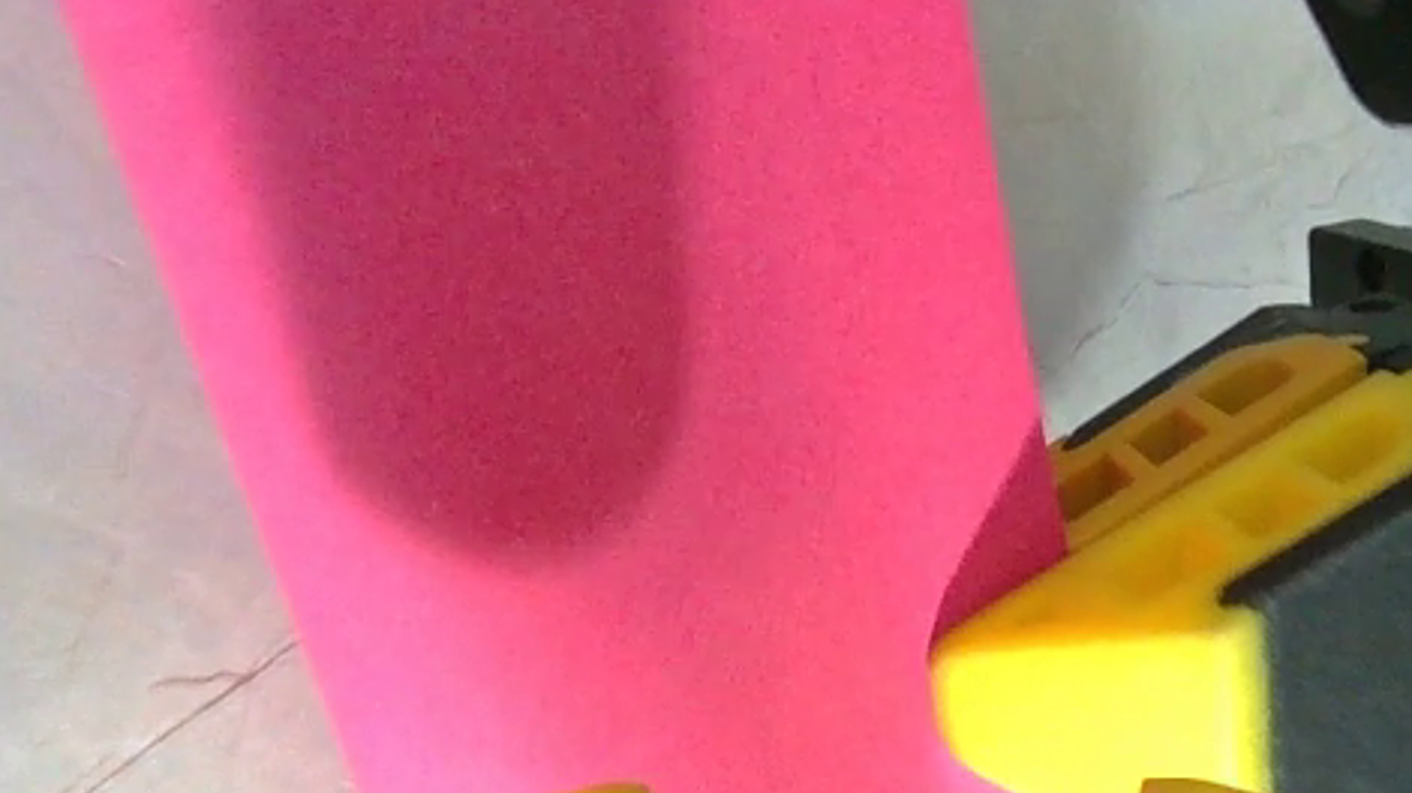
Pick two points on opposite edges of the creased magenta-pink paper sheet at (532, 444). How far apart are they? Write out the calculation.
Real size ≈ 7.8 cm
Opposite edges: (246, 495), (1024, 358)
Size in the image = √((1024 - 246)² + (495 - 358)²) = 790 px
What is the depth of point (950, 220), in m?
0.12
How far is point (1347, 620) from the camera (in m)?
0.11
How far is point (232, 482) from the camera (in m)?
0.11
